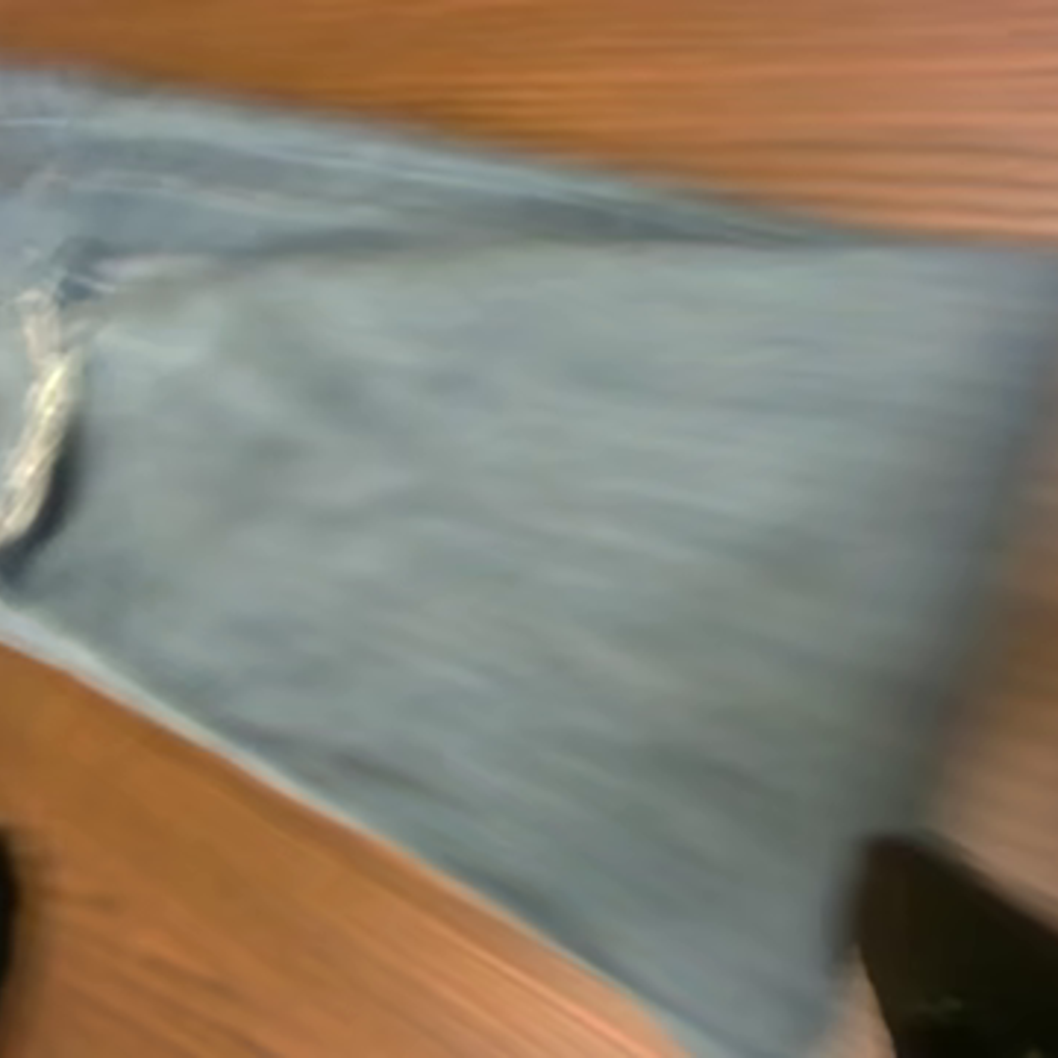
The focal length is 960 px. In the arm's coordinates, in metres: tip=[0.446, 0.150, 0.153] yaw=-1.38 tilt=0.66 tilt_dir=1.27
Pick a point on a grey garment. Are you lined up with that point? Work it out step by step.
Grey garment: at (465, 459)
Going straight down, the gripper lands at: (825, 599)
Offset right in the picture ≈ -0.103 m
Offset up in the picture ≈ 0.029 m
Picture right, in the arm's axes = (cos(yaw), sin(yaw)) = (cos(-1.38), sin(-1.38)) = (0.190, -0.982)
Picture up, in the arm's axes = (-sin(yaw), cos(yaw)) = (0.982, 0.190)
Move = offset right * picture right + offset up * picture up = -0.103 * (0.190, -0.982) + 0.029 * (0.982, 0.190) = (0.009, 0.107) m
Goal = tip + move = (0.446, 0.150) + (0.009, 0.107) = (0.455, 0.257) m
Length of the move = sqrt(0.009^2 + 0.107^2) = 0.107 m
Lined up (within 0.02 m)? 0.107 >= 0.02, so no
